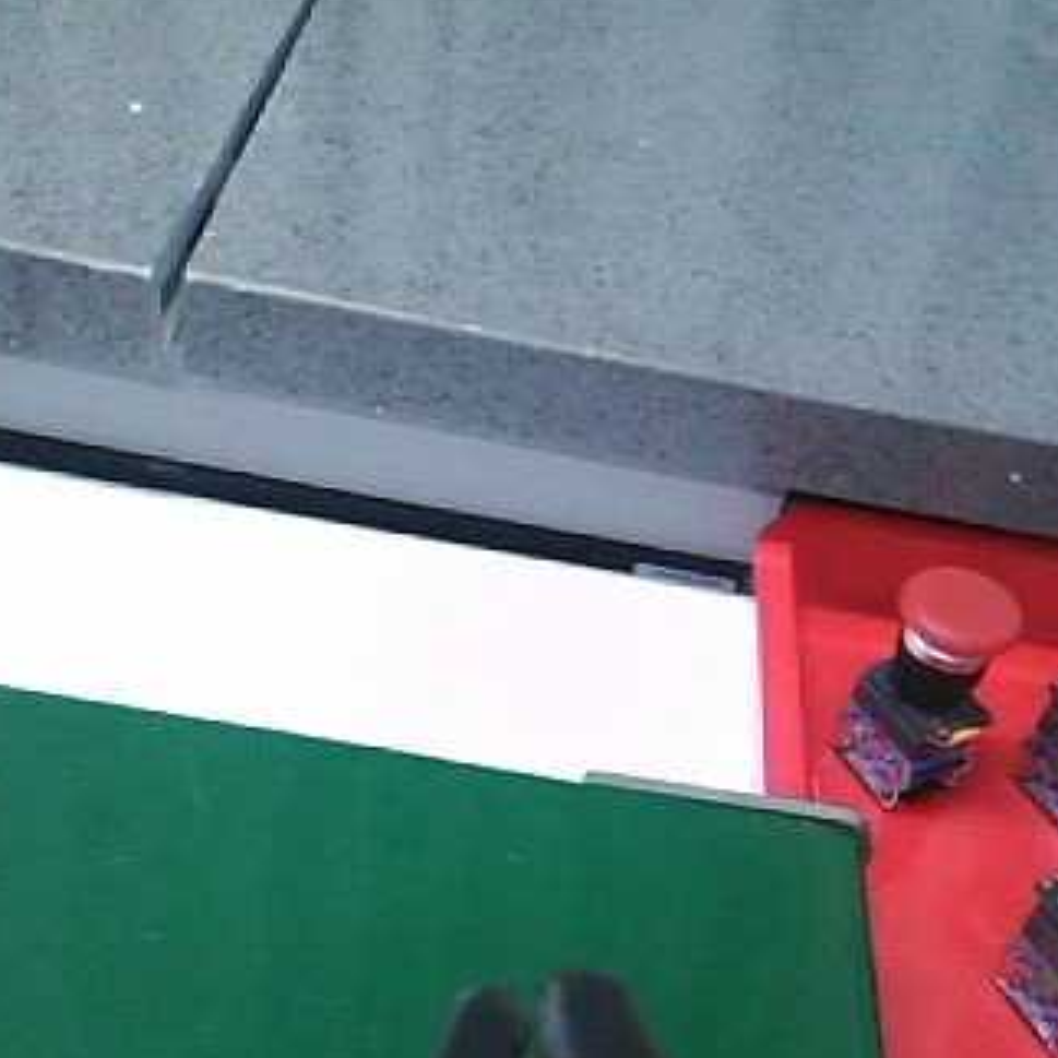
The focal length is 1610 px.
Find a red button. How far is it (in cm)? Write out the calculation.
Location: (961, 610)
Endpoints: (902, 614), (1020, 614)
Size in the image = 1020 - 902 = 118 px
True size ≈ 3.6 cm
Distance from the camera = focal length · true size / size in the image = 1610 · 3.6 / 118 = 49.1 cm
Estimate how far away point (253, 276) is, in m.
0.53
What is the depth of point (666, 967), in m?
0.39
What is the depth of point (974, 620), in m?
0.49
